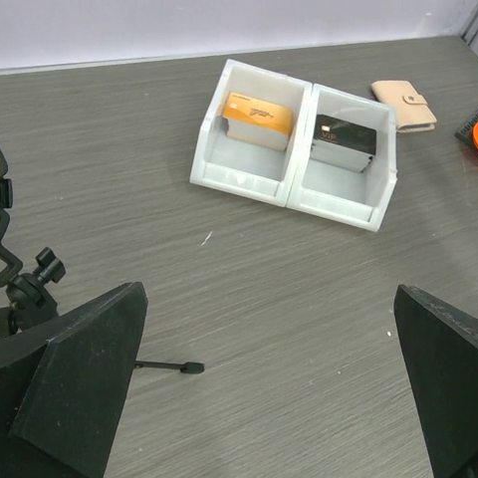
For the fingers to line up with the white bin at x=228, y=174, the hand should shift 5.4 cm to the left.
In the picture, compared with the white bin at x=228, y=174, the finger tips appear lower.
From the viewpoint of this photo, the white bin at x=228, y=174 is 51.7 cm away.
